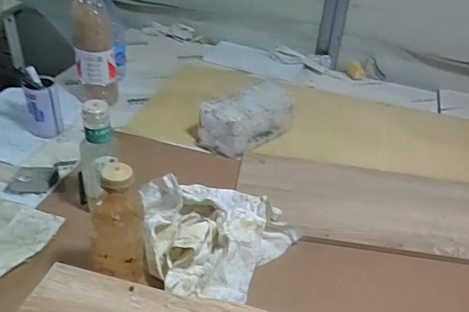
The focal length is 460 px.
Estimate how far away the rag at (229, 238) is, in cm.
71.8
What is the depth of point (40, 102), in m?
0.945
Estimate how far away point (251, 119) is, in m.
0.973
